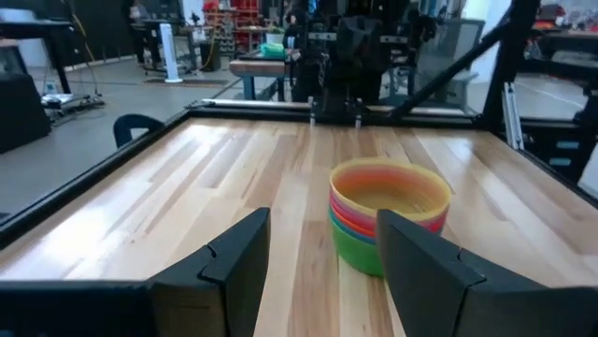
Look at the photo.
To be in line with the green bowl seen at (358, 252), the fingertips should slide 4.7 centimetres right.
